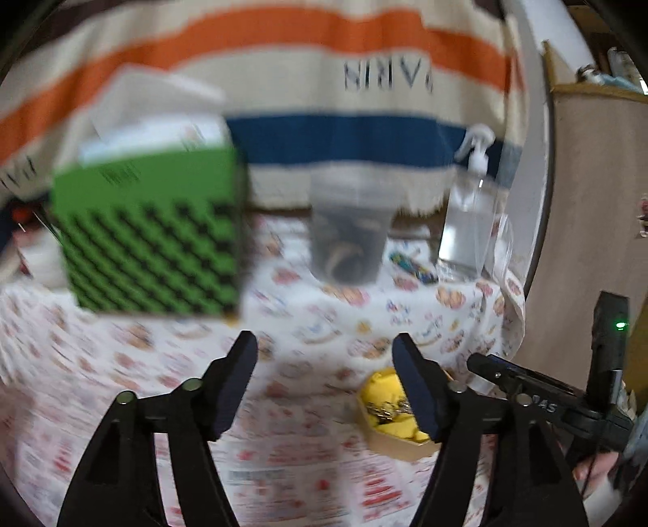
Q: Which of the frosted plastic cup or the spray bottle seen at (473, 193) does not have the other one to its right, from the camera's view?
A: The spray bottle
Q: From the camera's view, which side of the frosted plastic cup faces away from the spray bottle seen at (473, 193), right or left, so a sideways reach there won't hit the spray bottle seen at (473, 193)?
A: Left
